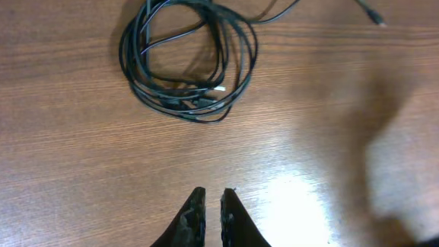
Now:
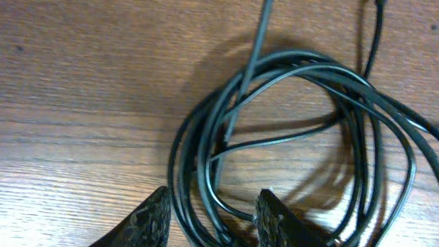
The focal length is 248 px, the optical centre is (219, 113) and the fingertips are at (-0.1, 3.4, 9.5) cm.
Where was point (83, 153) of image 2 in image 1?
[68, 66]
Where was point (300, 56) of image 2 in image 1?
out of view
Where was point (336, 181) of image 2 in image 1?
[210, 57]
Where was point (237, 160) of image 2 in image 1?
[156, 54]
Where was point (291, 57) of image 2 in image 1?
out of view
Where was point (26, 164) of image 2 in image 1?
[35, 78]
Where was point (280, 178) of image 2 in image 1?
[181, 60]
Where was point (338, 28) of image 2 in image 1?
out of view
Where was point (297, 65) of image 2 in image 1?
out of view
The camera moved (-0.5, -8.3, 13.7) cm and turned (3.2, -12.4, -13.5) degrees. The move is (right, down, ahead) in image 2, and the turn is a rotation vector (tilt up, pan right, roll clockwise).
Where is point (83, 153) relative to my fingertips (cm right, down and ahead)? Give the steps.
Same point in image 1: (68, 66)
Lens distortion: small
Without the rotation = (68, 66) rotated by (-3.2, 12.4, 13.5) degrees = (146, 59)
Shift in y = 59 - 153 = -94 px
Pixels from centre = 59 - 113 = -54 px
Depth = (focal length * move down - pixels from centre * move ahead) / shift = (248 * (-8.3) - (-54) * 13.7) / (-94) = (-2058.4 - (-739.8)) / (-94) = -1318.6 / (-94) = 14.0 cm
Right of the camera = (x - centre x) * depth / focal length = (83 - 219) * 14.0 / 248 = -7.7 cm
Down from the camera = (y - centre y) * depth / focal length = (153 - 113) * 14.0 / 248 = 2.3 cm
From the fingertips = (right, down, depth) - fingertips = (-7.7, 2.3, 14.0) - (-0.1, 3.4, 9.5) = (-7.6, -1.1, 4.5) cm
If I closed now, would that point be between the fingertips? no
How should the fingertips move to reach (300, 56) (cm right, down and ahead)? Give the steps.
Same point in image 1: out of view, so can't triangulate
Estimated depth ~ 13.4 cm
Right of the camera = (x - centre x) * depth / focal length = (300 - 219) * 13.4 / 248 = 4.4 cm
Down from the camera = (y - centre y) * depth / focal length = (56 - 113) * 13.4 / 248 = -3.1 cm
From the fingertips = (right, down, depth) - fingertips = (4.4, -3.1, 13.4) - (-0.1, 3.4, 9.5) = (4.5, -6.5, 3.9) cm
If I closed now, would that point be between the fingertips? no
